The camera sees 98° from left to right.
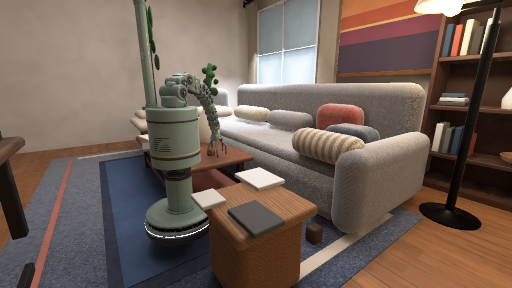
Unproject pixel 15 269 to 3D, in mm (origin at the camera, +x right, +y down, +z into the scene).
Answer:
(-1394, 727, 1290)

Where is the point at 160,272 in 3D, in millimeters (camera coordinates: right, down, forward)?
(-539, 725, 1257)

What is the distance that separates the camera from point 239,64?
18.001 feet

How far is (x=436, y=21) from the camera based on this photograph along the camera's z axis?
2476mm

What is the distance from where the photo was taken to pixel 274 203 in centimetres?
110.4

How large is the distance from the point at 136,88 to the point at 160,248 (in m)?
3.77

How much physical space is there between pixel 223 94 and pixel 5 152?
3727mm

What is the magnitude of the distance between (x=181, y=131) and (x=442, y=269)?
1716mm

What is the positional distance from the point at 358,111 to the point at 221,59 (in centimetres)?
386.6

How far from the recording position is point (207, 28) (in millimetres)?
4863

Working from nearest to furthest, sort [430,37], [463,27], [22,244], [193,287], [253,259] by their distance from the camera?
[253,259]
[193,287]
[22,244]
[463,27]
[430,37]

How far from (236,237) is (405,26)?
3209 mm

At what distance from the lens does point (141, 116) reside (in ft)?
10.69

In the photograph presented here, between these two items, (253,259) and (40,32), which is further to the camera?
(40,32)

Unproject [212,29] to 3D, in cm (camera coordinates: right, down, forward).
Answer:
(-96.3, -253.6, 493.0)

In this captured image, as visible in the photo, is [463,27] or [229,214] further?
[463,27]

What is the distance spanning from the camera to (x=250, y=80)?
543.3 centimetres

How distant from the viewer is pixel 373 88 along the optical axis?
86.72 inches

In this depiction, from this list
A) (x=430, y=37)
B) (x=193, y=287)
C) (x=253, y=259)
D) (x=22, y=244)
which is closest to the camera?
(x=253, y=259)

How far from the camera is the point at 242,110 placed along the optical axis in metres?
3.66

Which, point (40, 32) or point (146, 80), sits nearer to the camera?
point (146, 80)

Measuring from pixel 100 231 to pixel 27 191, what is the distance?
136.5 cm

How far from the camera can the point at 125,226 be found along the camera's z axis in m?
1.67
